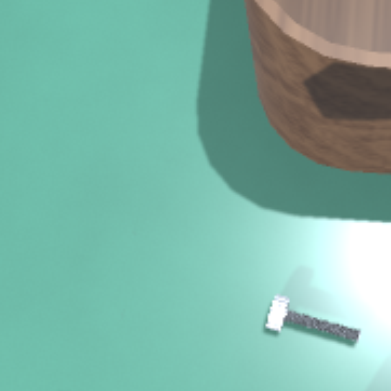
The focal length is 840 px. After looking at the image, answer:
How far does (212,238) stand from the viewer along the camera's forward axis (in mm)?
247

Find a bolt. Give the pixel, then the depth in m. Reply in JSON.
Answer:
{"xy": [305, 321], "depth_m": 0.232}

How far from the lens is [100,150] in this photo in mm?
258

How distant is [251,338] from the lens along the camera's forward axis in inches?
9.40

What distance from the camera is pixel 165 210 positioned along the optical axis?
251 millimetres

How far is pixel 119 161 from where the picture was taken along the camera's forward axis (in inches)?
10.08
